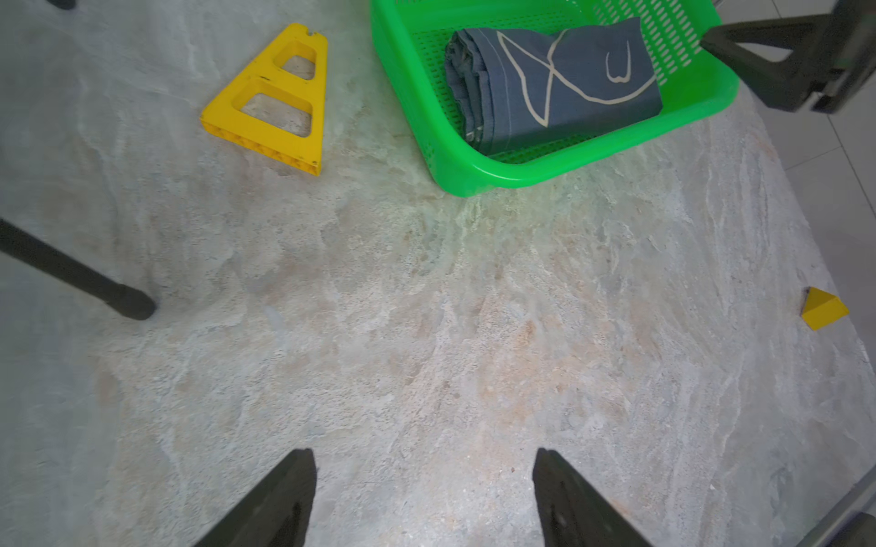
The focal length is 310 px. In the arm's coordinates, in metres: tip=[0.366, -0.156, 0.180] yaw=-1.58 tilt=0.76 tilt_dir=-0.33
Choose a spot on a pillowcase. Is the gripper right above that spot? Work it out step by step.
Pillowcase: at (554, 81)
Going straight down, the gripper lands at: (372, 398)
Error right in the picture: about 0.157 m
Error up in the picture: about 0.274 m
Picture right, in the arm's axes = (cos(yaw), sin(yaw)) = (cos(-1.58), sin(-1.58)) = (-0.009, -1.000)
Picture up, in the arm's axes = (-sin(yaw), cos(yaw)) = (1.000, -0.009)
Move = error right * picture right + error up * picture up = 0.157 * (-0.009, -1.000) + 0.274 * (1.000, -0.009) = (0.273, -0.159) m
New position = tip + move = (0.366, -0.156) + (0.273, -0.159) = (0.639, -0.315) m
Distance to move = sqrt(0.273^2 + (-0.159)^2) = 0.316 m
Lined up (within 0.02 m)? 0.316 >= 0.02, so no
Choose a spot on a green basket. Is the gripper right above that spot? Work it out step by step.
Green basket: at (521, 172)
Going straight down, the gripper lands at: (372, 398)
Error right in the picture: about 0.088 m
Error up in the picture: about 0.148 m
Picture right, in the arm's axes = (cos(yaw), sin(yaw)) = (cos(-1.58), sin(-1.58)) = (-0.009, -1.000)
Picture up, in the arm's axes = (-sin(yaw), cos(yaw)) = (1.000, -0.009)
Move = error right * picture right + error up * picture up = 0.088 * (-0.009, -1.000) + 0.148 * (1.000, -0.009) = (0.147, -0.089) m
New position = tip + move = (0.366, -0.156) + (0.147, -0.089) = (0.513, -0.245) m
Distance to move = sqrt(0.147^2 + (-0.089)^2) = 0.172 m
Lined up (within 0.02 m)? 0.172 >= 0.02, so no
